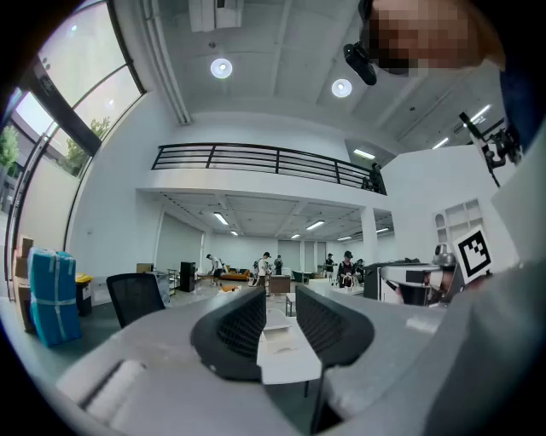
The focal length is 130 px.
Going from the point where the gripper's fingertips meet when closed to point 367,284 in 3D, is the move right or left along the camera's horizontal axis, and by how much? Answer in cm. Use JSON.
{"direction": "right", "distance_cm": 159.6}

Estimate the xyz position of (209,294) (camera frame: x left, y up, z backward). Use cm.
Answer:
(221.4, -239.1, -364.4)

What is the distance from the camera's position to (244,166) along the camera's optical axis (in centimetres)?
255.7

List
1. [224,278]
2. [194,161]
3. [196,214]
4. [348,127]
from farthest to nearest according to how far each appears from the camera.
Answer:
[224,278]
[196,214]
[348,127]
[194,161]

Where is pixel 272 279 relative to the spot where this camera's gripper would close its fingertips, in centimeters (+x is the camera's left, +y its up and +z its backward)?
(14.7, -199.8, -422.2)

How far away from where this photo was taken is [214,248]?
580.7 cm

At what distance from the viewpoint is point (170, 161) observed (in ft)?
7.702

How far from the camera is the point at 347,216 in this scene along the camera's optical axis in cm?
381.6

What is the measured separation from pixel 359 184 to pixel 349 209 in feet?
2.360

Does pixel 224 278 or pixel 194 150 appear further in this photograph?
pixel 224 278

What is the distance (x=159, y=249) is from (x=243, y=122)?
425.5 centimetres

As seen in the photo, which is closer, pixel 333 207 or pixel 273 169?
pixel 273 169

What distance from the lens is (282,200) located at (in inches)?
118.99

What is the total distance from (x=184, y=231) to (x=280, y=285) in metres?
4.018

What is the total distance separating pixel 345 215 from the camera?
3787mm

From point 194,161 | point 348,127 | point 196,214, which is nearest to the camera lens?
point 194,161

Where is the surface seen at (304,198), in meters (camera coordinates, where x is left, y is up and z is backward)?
(-0.538, 0.454, -2.445)

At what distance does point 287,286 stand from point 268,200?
318.6 cm

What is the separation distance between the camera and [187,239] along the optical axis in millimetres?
4319

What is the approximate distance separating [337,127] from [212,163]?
344.8cm

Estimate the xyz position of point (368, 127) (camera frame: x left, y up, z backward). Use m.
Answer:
(-3.038, 3.160, -3.149)

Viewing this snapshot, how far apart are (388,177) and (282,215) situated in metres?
3.214

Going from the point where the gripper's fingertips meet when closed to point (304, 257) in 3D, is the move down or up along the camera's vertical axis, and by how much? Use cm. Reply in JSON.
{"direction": "down", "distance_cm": 168.0}

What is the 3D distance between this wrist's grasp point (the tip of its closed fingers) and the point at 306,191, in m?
2.445

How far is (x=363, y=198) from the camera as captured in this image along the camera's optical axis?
101.32 inches

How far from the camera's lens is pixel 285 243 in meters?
6.279

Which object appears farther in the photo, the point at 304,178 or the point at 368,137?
the point at 368,137
